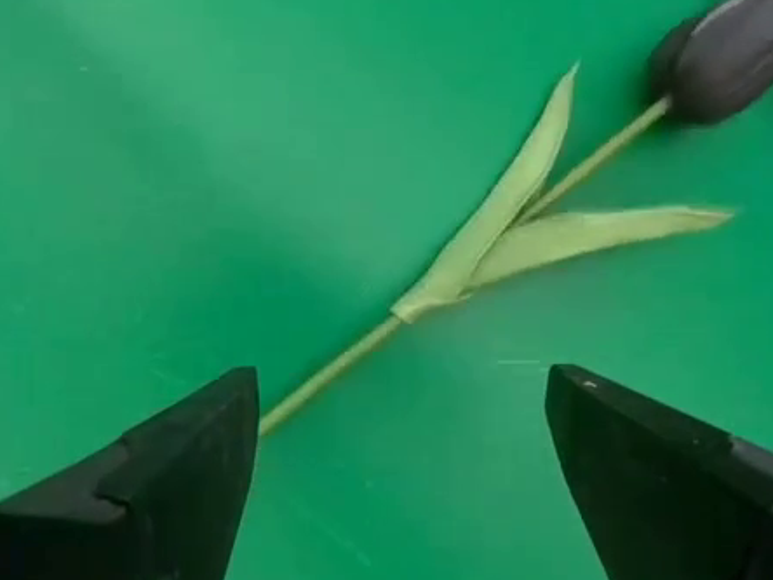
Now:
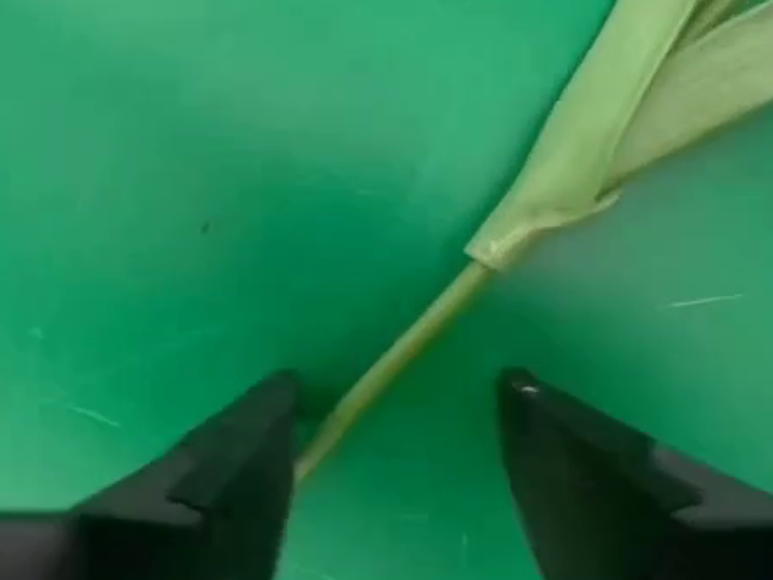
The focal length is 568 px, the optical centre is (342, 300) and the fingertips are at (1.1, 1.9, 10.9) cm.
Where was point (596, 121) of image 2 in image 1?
[464, 256]
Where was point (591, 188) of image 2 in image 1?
[457, 293]
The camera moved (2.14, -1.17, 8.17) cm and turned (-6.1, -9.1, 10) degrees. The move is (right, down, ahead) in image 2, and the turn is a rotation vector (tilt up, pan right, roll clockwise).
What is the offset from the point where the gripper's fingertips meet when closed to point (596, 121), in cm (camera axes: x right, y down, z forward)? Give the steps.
Same point in image 1: (464, 256)
Lens distortion: small
With the camera's turn undone = (464, 256) rotated by (6.1, 9.1, -10) degrees = (549, 161)
Parallax in x = 549 - 596 = -47 px
Pixels from centre = 549 - 342 = 207 px
Depth = (focal length * move right - pixels from centre * move ahead) / parallax = (568 * 2.14 - 207 * 8.17) / (-47) = (1215.52 - 1691.19) / (-47) = -475.67 / (-47) = 10.1 cm
Right of the camera = (x - centre x) * depth / focal length = (596 - 342) * 10.1 / 568 = 4.5 cm
Down from the camera = (y - centre y) * depth / focal length = (121 - 300) * 10.1 / 568 = -3.2 cm
From the fingertips = (right, down, depth) - fingertips = (4.5, -3.2, 10.1) - (1.1, 1.9, 10.9) = (3.4, -5.1, -0.8) cm
Would closing now pinch that exact spot? no
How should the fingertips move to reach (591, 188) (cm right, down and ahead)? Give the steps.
Same point in image 1: (457, 293)
Lens distortion: small
With the camera's turn undone = (457, 293) rotated by (6.1, 9.1, -10) degrees = (547, 201)
Parallax in x = 547 - 591 = -44 px
Pixels from centre = 547 - 342 = 205 px
Depth = (focal length * move right - pixels from centre * move ahead) / parallax = (568 * 2.14 - 205 * 8.17) / (-44) = (1215.52 - 1674.85) / (-44) = -459.33 / (-44) = 10.4 cm
Right of the camera = (x - centre x) * depth / focal length = (591 - 342) * 10.4 / 568 = 4.6 cm
Down from the camera = (y - centre y) * depth / focal length = (188 - 300) * 10.4 / 568 = -2.1 cm
From the fingertips = (right, down, depth) - fingertips = (4.6, -2.1, 10.4) - (1.1, 1.9, 10.9) = (3.5, -4.0, -0.5) cm
Would closing now pinch that exact spot? no
